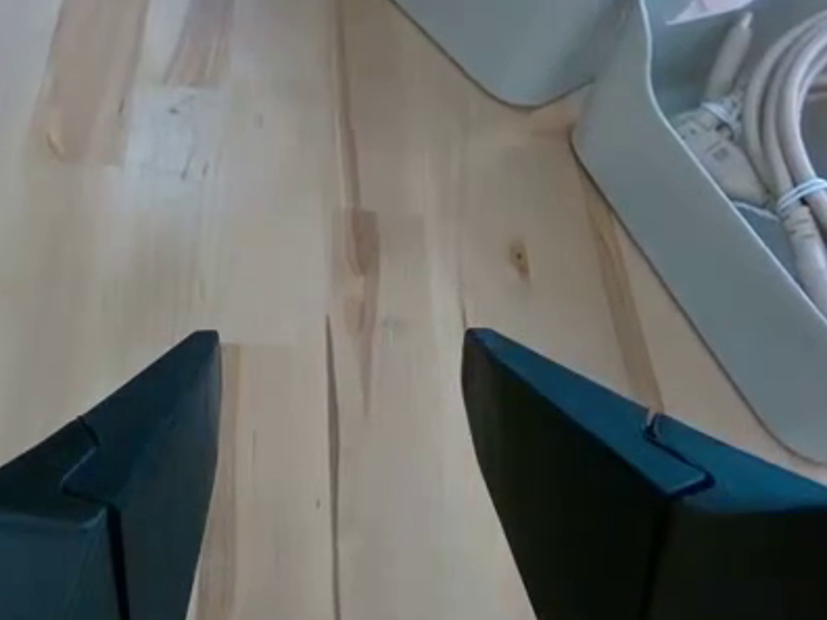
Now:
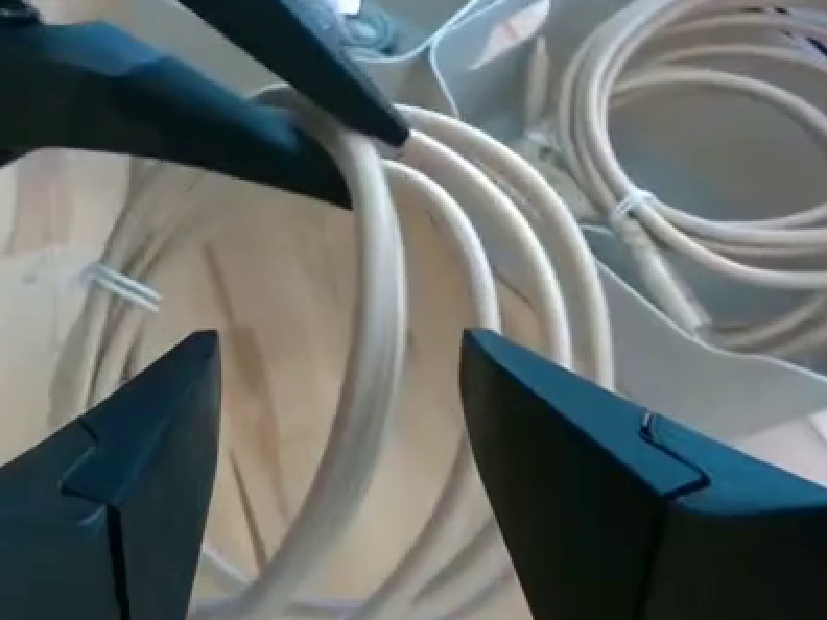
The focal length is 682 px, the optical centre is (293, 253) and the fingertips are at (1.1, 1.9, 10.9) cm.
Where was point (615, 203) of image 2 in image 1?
[788, 188]
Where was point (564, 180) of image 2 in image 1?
[736, 155]
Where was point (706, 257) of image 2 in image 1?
out of view
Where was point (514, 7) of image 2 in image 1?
out of view
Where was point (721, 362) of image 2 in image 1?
out of view
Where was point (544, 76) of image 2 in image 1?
[741, 51]
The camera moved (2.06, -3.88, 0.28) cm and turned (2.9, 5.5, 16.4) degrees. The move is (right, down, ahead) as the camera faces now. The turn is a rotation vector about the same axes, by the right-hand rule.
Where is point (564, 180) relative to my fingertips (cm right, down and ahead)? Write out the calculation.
Same point in image 1: (736, 155)
Lens distortion: small
Corrected for the turn = (736, 155) rotated by (-2.9, -5.5, -16.4) degrees = (608, 89)
Shift in y = 89 - 180 = -91 px
Pixels from centre = 89 - 253 = -164 px
Depth = (focal length * move down - pixels from centre * move ahead) / shift = (682 * (-3.88) - (-164) * 0.28) / (-91) = (-2646.16 - (-45.92)) / (-91) = -2600.24 / (-91) = 28.6 cm
Right of the camera = (x - centre x) * depth / focal length = (564 - 293) * 28.6 / 682 = 11.4 cm
Down from the camera = (y - centre y) * depth / focal length = (180 - 253) * 28.6 / 682 = -3.1 cm
Offset = (right, down, depth) - fingertips = (11.4, -3.1, 28.6) - (1.1, 1.9, 10.9) = (10.3, -5.0, 17.7) cm
Between the fingers? no
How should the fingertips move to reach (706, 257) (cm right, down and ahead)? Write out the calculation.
Same point in image 1: out of view, so can't triangulate
Depth by eye: about 23.8 cm
Right of the camera: about 14.6 cm
Down from the camera: about 0.2 cm
Offset = (right, down, depth) - fingertips = (14.6, 0.2, 23.8) - (1.1, 1.9, 10.9) = (13.5, -1.7, 12.9) cm
Between the fingers? no
